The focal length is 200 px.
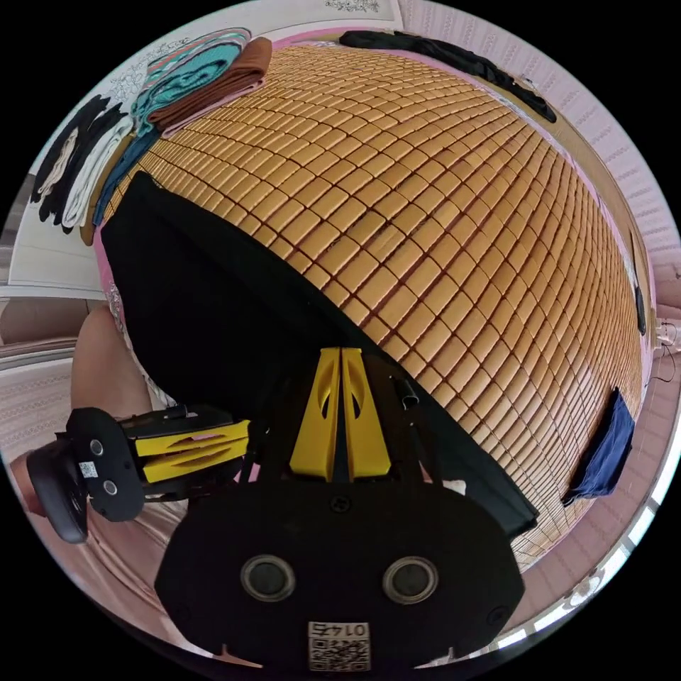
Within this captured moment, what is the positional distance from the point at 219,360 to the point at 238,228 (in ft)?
0.429

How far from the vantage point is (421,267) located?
6.40 inches

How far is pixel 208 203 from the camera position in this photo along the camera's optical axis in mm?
160

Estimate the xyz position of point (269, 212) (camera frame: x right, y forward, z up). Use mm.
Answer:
(-70, 160, 131)

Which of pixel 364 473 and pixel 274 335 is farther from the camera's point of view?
pixel 274 335

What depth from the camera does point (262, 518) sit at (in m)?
0.039

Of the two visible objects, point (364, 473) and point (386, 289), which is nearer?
point (364, 473)

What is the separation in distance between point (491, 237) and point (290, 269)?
21.0 centimetres

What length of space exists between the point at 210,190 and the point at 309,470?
286 mm

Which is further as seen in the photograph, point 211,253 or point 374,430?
point 211,253

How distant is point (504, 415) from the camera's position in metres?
0.167

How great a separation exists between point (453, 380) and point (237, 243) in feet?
0.794

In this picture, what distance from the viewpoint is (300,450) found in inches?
2.48

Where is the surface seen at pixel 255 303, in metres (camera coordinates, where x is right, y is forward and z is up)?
(-0.077, 0.165, 0.039)

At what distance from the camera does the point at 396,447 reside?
0.063m

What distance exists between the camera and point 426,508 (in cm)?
4.1

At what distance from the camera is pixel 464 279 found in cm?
16.2

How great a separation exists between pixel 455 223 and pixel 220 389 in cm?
28.7

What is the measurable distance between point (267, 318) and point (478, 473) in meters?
0.281

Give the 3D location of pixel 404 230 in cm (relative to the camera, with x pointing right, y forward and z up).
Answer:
(5.8, 16.0, 10.7)

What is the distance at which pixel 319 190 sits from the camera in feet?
0.521
